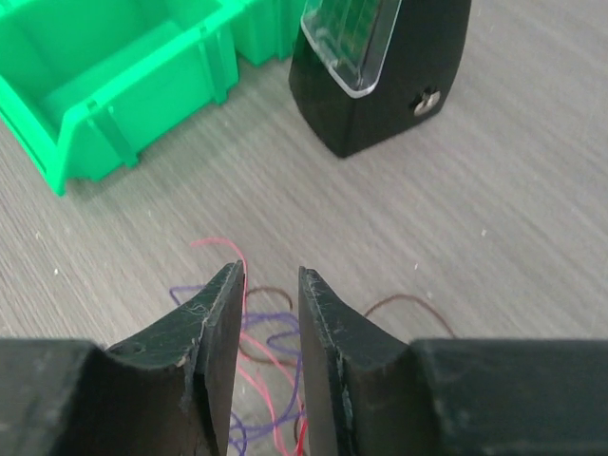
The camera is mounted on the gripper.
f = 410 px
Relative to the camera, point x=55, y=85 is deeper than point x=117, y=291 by 5.0 centimeters.
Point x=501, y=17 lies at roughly 38.3 centimeters from the camera.
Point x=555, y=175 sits 32.6 centimeters from the camera.
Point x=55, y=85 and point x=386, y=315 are 32.5 centimeters apart.
